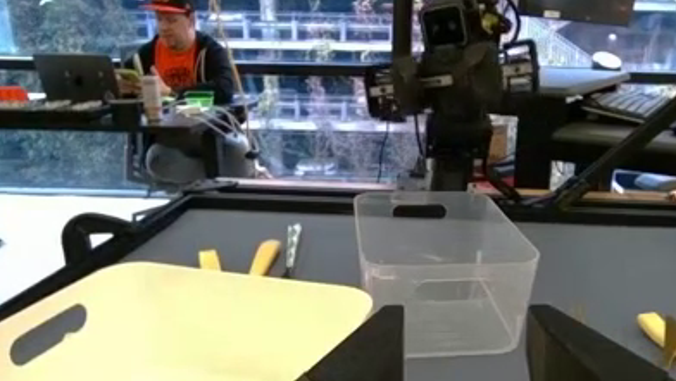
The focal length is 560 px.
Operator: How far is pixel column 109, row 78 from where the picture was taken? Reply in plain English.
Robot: That's 234.6 cm.
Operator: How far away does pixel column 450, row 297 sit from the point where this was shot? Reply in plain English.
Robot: 40.5 cm.
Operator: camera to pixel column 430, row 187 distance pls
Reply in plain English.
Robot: 75.2 cm, roughly.
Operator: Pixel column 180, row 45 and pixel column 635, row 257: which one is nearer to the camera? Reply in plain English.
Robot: pixel column 635, row 257
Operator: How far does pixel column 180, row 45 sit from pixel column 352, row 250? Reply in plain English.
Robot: It comes to 205.0 cm.
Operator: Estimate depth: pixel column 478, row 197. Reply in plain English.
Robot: Around 56.3 cm.
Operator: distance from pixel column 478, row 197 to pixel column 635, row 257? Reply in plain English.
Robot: The distance is about 21.2 cm.
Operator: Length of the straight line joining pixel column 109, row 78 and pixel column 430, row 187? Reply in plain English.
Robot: Just about 193.3 cm.
